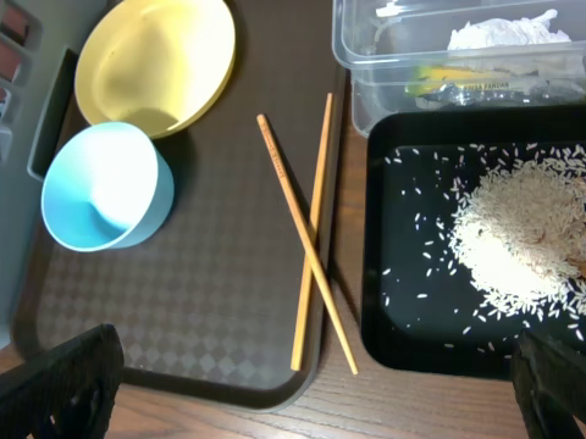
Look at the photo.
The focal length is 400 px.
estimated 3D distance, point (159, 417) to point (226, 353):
8.0 cm.
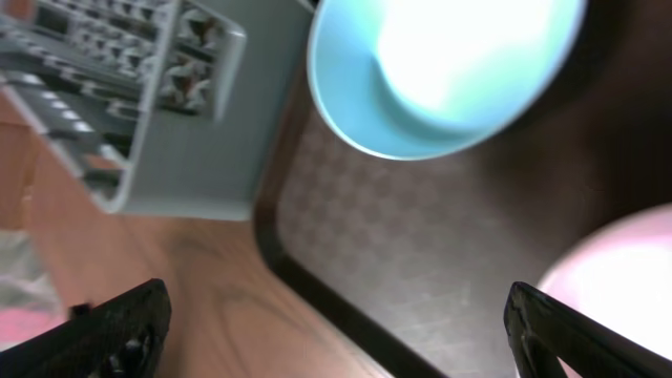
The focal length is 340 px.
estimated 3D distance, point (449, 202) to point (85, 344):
16.2 cm.
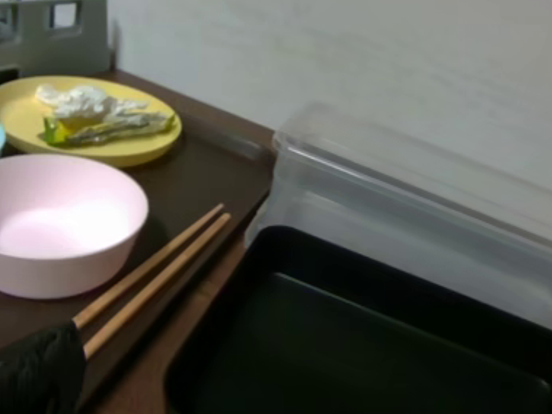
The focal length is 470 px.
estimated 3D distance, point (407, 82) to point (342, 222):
26.9 cm.
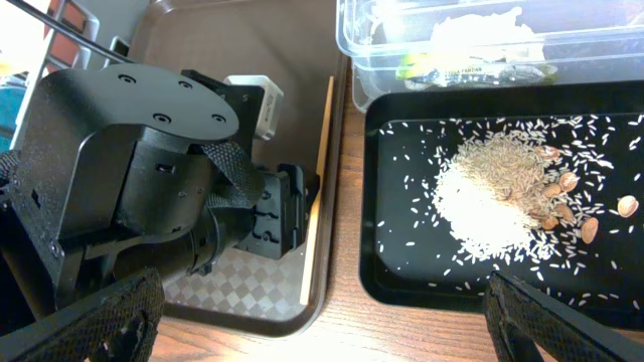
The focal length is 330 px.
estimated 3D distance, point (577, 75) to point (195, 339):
41.9 cm.
